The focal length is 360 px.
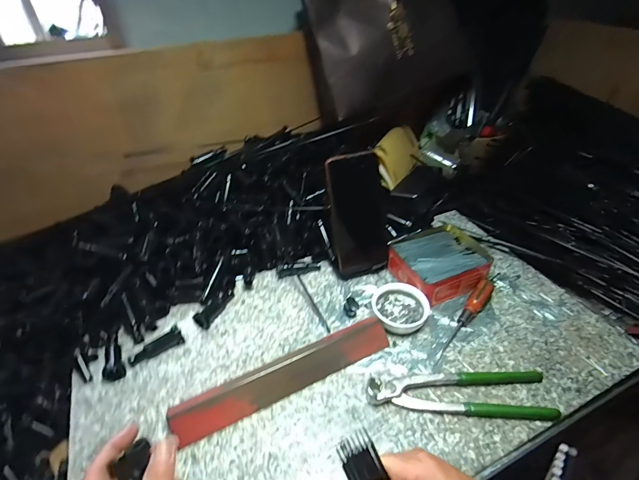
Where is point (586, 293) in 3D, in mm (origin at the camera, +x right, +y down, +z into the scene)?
(397, 79, 541)

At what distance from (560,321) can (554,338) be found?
0.120ft

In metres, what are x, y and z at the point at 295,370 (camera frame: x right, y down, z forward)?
(-0.027, 0.149, 0.416)

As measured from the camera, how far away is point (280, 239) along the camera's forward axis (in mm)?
567

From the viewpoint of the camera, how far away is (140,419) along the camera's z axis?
0.39m

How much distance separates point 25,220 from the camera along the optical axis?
608mm

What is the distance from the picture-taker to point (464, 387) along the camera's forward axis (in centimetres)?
41.6

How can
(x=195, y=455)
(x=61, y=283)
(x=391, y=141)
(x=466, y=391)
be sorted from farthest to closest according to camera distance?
1. (x=391, y=141)
2. (x=61, y=283)
3. (x=466, y=391)
4. (x=195, y=455)

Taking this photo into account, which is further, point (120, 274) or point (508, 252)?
point (508, 252)

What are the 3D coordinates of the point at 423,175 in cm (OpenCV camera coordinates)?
(19.5, -12.1, 68.4)

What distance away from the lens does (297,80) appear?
2.236ft

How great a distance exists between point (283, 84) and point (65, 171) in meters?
0.40

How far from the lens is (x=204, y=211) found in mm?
589

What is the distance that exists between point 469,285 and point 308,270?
0.24 metres

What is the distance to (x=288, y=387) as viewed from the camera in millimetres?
412

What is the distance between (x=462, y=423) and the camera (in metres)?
0.39

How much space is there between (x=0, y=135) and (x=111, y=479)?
540mm

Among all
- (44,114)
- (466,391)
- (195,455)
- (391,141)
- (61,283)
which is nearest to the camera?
(195,455)

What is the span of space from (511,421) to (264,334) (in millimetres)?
299

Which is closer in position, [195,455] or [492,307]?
[195,455]

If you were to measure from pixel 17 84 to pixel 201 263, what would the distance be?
375mm

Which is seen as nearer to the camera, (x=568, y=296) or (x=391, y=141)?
(x=568, y=296)

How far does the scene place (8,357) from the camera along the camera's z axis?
0.42 meters
